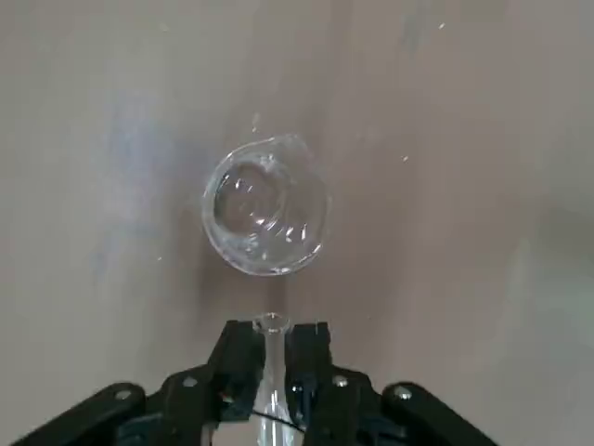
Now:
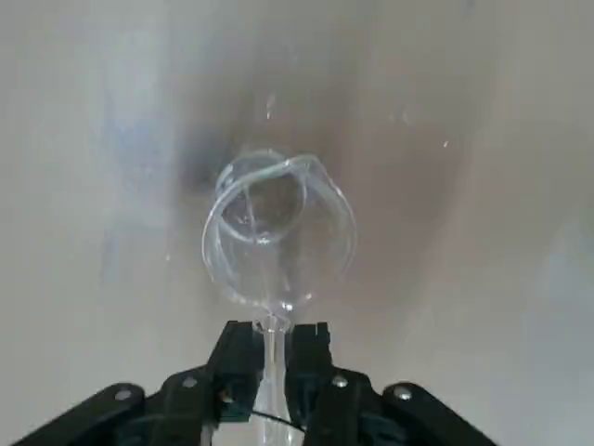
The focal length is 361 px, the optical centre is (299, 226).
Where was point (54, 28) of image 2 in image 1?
[72, 56]
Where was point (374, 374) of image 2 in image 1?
hidden
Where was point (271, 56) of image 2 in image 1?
[255, 82]
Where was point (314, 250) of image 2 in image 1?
[298, 255]
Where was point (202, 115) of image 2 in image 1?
[196, 130]
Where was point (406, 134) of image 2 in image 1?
[373, 148]
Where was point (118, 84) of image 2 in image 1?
[123, 102]
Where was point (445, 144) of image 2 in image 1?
[404, 159]
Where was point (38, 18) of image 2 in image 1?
[60, 48]
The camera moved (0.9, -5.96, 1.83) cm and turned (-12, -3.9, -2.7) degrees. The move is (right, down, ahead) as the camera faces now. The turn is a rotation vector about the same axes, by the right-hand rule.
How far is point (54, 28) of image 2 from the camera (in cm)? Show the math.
Same point in image 1: (72, 56)
Lens distortion: small
With the camera's turn undone = (72, 56) rotated by (12, 3.9, 2.7) degrees = (88, -50)
Parallax in y = -50 − 28 = -78 px
Pixels from centre = -50 − 226 = -276 px
Depth = (focal length × move down − pixels from centre × move ahead) ÷ parallax = (361 × (-5.96) − (-276) × 1.83) ÷ (-78) = (-2151.56 − (-505.08)) ÷ (-78) = -1646.48 ÷ (-78) = 21.1 cm
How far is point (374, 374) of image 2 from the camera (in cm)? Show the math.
Same point in image 1: hidden, so can't triangulate
Depth by eye ≈ 35.0 cm
